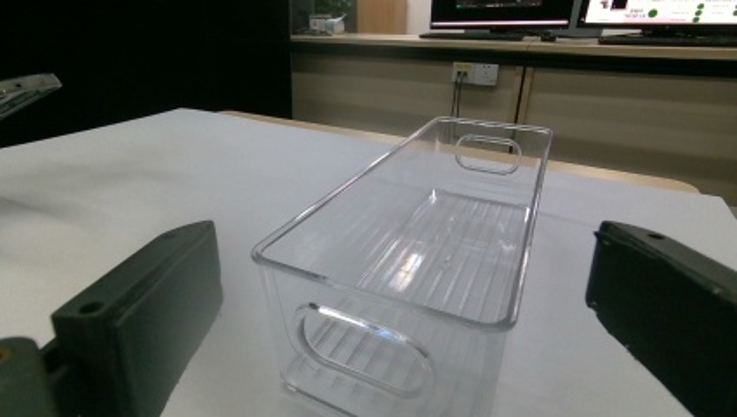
Operator: which one is more distant point (334,146) or point (277,315)
Robot: point (334,146)
Operator: I need to know which is nearer the camera, point (80,186) or point (197,367).
Robot: point (197,367)
Operator: Point (565,21) is how far from the camera?
Robot: 152.2 centimetres
Operator: Give the depth of point (497,310) relative to the camera.
Robot: 22.5 centimetres
Operator: Does point (351,357) sit beyond the 31 centimetres mark from the camera? Reply YES or NO.
Robot: NO
